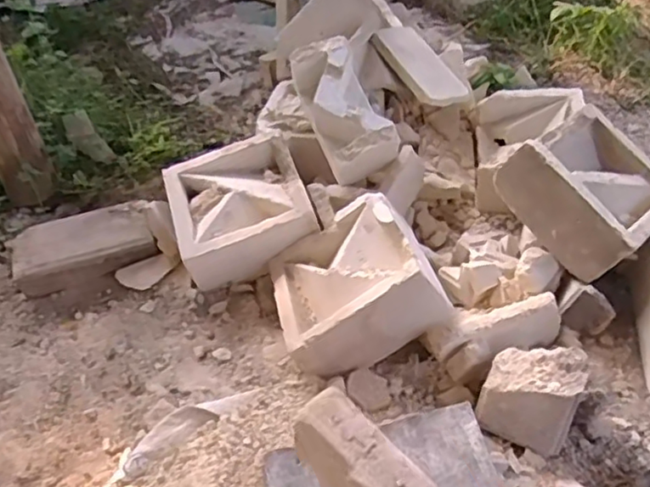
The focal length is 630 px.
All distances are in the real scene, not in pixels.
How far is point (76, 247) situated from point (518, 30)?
3.275 ft

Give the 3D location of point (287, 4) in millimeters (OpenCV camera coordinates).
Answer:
(-74, -478, 1266)

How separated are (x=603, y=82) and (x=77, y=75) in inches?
39.73

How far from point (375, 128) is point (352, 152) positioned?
5.0cm

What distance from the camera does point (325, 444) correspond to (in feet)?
1.756

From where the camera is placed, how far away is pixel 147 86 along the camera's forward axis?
1411 mm

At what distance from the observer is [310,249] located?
916 millimetres

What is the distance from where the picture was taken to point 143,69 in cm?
145.0

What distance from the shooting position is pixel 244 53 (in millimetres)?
1486

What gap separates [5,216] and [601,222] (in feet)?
3.153

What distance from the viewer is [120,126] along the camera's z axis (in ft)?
3.887

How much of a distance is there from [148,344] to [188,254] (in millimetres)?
141

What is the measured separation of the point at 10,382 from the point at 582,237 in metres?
0.804

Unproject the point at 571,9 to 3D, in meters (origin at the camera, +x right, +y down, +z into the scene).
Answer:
(0.535, -0.509, 1.343)

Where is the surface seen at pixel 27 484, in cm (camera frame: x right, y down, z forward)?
(-36.2, 29.4, 78.8)

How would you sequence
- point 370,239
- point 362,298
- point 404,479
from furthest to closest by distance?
point 370,239 > point 362,298 > point 404,479

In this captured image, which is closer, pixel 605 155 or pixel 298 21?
pixel 605 155

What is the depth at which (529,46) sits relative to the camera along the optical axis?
1.325 metres

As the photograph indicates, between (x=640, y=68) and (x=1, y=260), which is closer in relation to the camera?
(x=1, y=260)

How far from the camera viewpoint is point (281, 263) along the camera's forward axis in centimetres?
92.7

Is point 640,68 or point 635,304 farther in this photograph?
point 640,68

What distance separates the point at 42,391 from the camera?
2.869 feet

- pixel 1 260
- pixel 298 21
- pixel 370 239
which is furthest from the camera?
pixel 298 21
